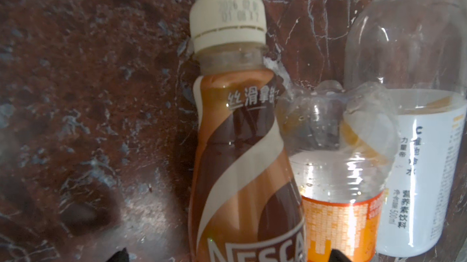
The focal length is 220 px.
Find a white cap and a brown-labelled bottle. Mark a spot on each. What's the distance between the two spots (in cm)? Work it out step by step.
White cap: pixel (227, 15), depth: about 8.1 cm
Brown-labelled bottle: pixel (246, 215), depth: about 8.4 cm
Difference in the image plane: about 7.0 cm
Depth difference = 8.4 - 8.1 = 0.3 cm
Distance = sqrt(difference in the image plane^2 + depth difference^2) = sqrt(7.0^2 + 0.3^2) = 7.0 cm
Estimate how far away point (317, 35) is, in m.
0.145
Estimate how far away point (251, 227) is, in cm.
8.4
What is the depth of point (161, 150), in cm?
11.2
